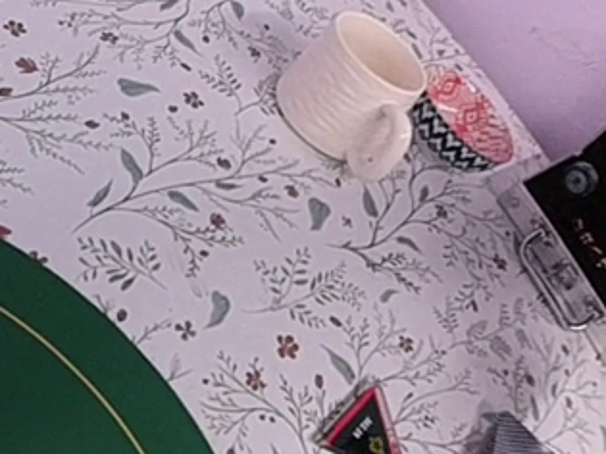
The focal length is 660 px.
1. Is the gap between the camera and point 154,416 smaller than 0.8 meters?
Yes
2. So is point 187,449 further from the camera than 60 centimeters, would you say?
No
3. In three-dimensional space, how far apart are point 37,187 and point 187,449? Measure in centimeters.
Roughly 17.3 centimeters.
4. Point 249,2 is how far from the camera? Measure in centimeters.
The camera is 60.6 centimeters from point 249,2.
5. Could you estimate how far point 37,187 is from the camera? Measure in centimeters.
Approximately 35.9 centimeters.
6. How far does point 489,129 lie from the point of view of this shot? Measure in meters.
Depth: 0.642 meters.
